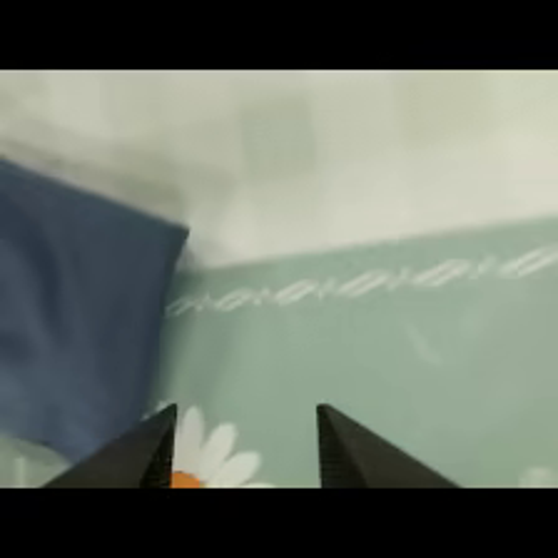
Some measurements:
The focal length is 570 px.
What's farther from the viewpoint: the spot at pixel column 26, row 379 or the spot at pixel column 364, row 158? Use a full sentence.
For the spot at pixel column 26, row 379 versus the spot at pixel column 364, row 158, the deeper object is the spot at pixel column 26, row 379.
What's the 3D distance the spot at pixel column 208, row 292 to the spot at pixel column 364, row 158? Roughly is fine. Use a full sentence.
The distance of the spot at pixel column 208, row 292 from the spot at pixel column 364, row 158 is about 11 cm.
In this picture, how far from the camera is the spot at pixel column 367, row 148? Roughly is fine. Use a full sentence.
The range from the camera to the spot at pixel column 367, row 148 is 27 cm.
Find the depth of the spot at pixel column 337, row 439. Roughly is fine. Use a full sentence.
Seen from the camera, the spot at pixel column 337, row 439 lies at a depth of 17 cm.
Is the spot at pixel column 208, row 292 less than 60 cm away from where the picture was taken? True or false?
true
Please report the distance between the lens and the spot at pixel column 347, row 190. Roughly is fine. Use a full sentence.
The depth of the spot at pixel column 347, row 190 is 27 cm.
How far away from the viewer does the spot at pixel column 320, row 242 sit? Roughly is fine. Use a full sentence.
The spot at pixel column 320, row 242 appears at a camera distance of 28 cm.
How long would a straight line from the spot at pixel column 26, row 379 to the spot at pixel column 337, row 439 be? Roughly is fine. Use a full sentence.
The distance from the spot at pixel column 26, row 379 to the spot at pixel column 337, row 439 is 25 cm.
